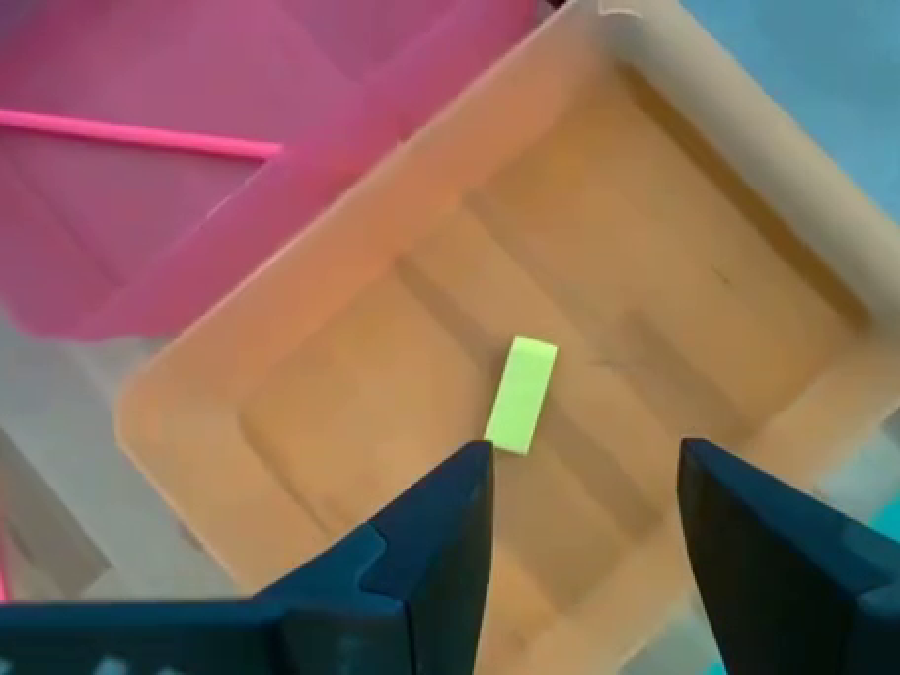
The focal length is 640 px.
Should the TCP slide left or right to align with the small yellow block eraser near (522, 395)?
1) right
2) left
2
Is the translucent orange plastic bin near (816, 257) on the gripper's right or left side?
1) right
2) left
1
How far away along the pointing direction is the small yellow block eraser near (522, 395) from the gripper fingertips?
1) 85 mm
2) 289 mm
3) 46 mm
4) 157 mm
4
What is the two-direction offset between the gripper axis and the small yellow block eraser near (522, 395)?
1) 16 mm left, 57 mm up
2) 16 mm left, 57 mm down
2
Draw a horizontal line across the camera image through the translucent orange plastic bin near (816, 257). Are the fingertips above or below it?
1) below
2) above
1
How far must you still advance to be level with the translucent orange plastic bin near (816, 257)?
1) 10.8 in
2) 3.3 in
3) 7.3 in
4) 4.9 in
3
